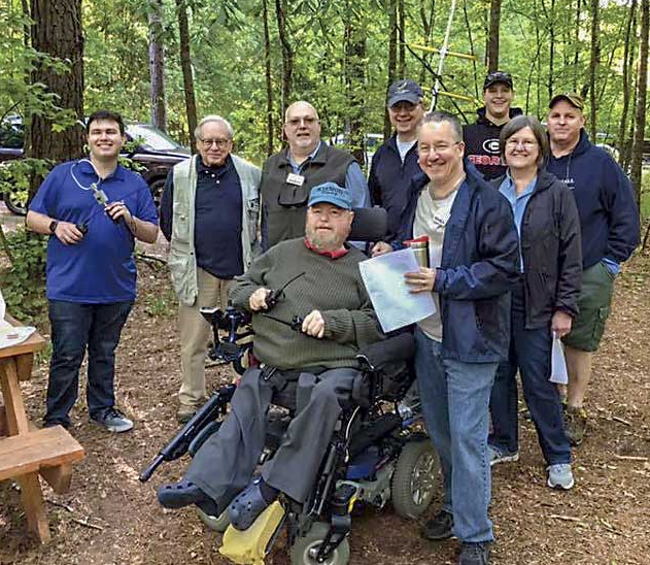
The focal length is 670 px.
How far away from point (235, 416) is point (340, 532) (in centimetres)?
61

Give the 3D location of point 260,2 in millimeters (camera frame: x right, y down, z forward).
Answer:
(-665, -2861, 6892)

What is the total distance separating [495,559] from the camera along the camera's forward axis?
284 cm

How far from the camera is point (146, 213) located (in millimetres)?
3830

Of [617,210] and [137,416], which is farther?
[137,416]

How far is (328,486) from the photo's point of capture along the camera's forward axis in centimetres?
251

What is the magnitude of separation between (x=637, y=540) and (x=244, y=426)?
180 cm

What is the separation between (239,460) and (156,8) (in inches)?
204

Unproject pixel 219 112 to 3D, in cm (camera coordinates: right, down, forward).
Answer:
(-256, -412, 1634)

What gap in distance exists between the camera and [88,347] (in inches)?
155

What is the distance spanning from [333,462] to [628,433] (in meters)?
2.39

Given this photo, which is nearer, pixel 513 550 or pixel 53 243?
pixel 513 550

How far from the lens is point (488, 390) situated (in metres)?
2.65

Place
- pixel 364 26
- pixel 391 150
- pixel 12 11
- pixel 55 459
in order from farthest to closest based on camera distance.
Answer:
pixel 364 26 → pixel 12 11 → pixel 391 150 → pixel 55 459

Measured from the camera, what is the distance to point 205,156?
3894 millimetres

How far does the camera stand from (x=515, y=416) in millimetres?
3645

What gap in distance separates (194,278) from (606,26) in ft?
29.8

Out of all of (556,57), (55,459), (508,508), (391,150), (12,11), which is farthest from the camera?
(556,57)

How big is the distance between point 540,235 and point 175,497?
1.99 metres

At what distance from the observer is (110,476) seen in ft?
11.5

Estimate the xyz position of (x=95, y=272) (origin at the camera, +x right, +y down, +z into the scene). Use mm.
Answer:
(-1254, -53, 3652)

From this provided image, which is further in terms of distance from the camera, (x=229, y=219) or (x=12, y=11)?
(x=12, y=11)

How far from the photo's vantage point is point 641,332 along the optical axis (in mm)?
6239
